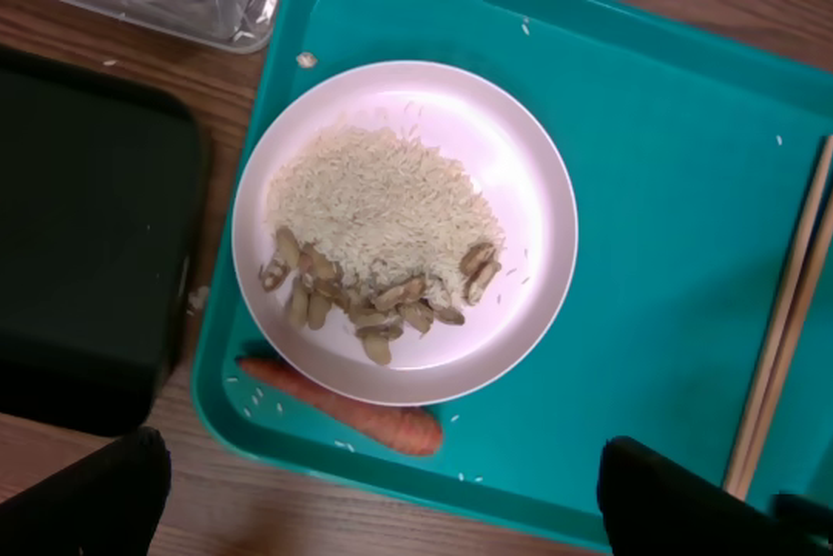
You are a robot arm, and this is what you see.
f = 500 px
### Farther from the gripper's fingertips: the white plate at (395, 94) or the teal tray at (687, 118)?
teal tray

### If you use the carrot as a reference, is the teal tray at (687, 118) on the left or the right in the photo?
right

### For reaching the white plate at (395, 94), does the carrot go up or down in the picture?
up

